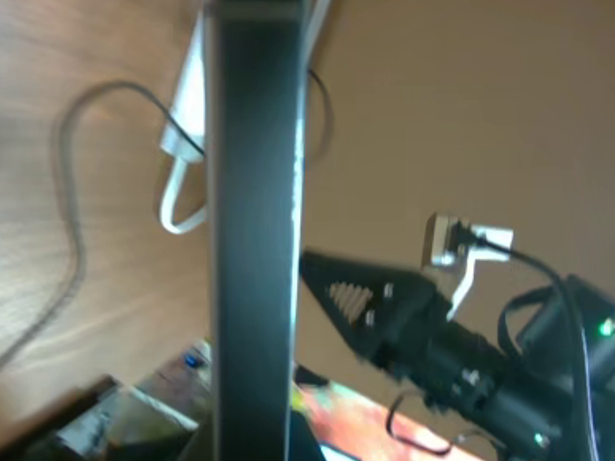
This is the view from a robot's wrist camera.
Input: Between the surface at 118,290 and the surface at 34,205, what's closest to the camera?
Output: the surface at 34,205
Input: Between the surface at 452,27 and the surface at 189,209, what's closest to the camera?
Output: the surface at 189,209
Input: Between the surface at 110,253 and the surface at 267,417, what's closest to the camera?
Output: the surface at 267,417
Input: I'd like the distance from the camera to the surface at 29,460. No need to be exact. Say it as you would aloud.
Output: five hundred millimetres
